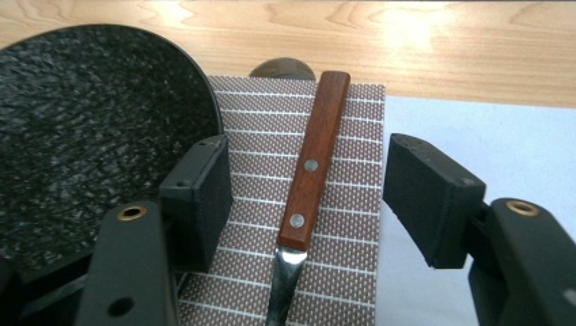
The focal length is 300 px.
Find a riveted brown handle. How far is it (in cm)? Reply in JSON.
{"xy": [314, 159], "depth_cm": 13.6}
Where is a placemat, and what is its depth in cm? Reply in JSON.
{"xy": [265, 105], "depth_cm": 16.9}
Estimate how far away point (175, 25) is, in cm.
24.3
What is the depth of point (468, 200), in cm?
7.4
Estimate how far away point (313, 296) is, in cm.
12.5
